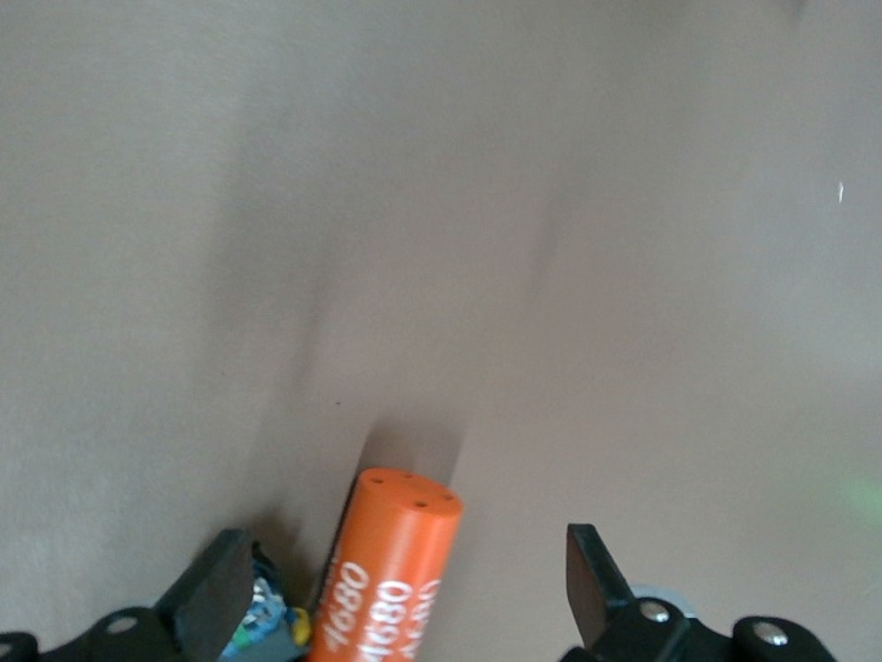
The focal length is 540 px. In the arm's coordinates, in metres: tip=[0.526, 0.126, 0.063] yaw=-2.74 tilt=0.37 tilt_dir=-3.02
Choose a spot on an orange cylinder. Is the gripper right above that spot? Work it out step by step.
Orange cylinder: pixel (403, 516)
Spot straight below the gripper: (360, 450)
Offset right in the image ≈ 0.008 m
Offset up in the image ≈ -0.013 m
Image right, in the arm's axes = (cos(yaw), sin(yaw)) = (cos(-2.74), sin(-2.74)) = (-0.920, -0.391)
Image up, in the arm's axes = (-sin(yaw), cos(yaw)) = (0.391, -0.920)
Move = offset right · image right + offset up · image up = 0.008 · (-0.920, -0.391) + (-0.013) · (0.391, -0.920) = (-0.012, 0.009) m
New position = tip + move = (0.526, 0.126) + (-0.012, 0.009) = (0.514, 0.135) m
Length of the move = √((-0.012)² + 0.009²) = 0.015 m
Lined up (within 0.02 m)? 0.015 < 0.02, so yes
